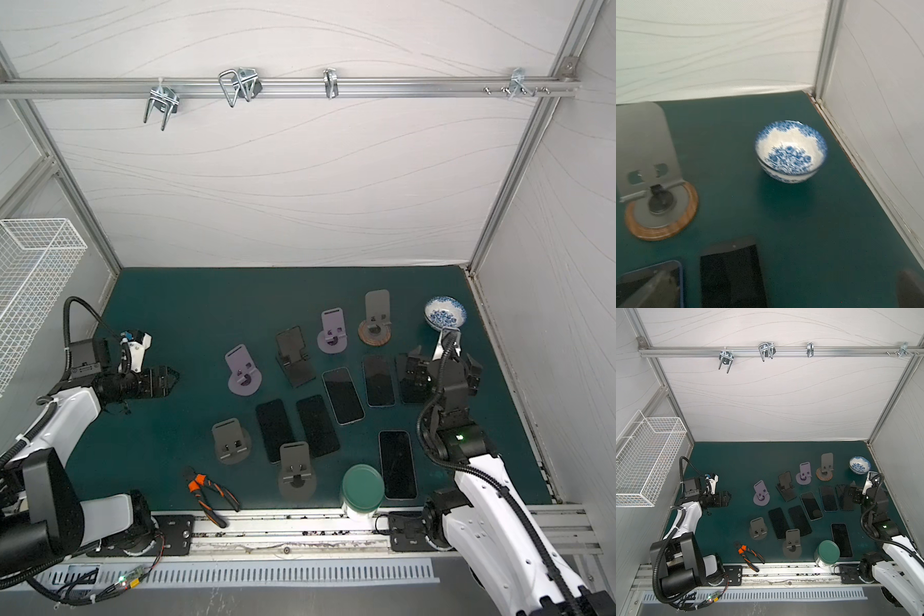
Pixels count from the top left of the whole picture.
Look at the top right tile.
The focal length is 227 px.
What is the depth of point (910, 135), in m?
0.375
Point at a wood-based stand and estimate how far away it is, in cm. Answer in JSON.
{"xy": [658, 200], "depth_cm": 31.7}
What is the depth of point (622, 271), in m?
0.263
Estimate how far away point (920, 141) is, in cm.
36.1
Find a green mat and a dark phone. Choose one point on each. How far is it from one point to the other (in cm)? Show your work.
Green mat: pixel (836, 238), depth ~ 32.1 cm
Dark phone: pixel (735, 291), depth ~ 26.1 cm
Offset across the image ~ 13.5 cm
Depth offset = 32.1 - 26.1 = 6.0 cm
Total distance = sqrt(offset across the image**2 + depth offset**2) = sqrt(13.5**2 + 6.0**2) = 14.8 cm
